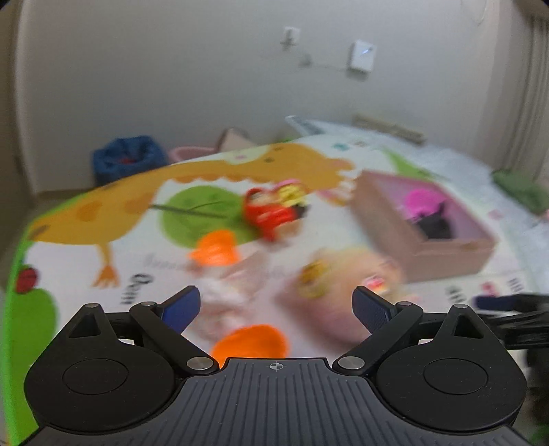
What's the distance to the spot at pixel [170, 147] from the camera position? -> Around 47 in.
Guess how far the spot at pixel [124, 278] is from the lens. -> The spot at pixel [124, 278] sits about 9 in away.
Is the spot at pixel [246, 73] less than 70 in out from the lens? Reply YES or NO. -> YES
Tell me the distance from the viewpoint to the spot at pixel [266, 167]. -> Around 18 in.
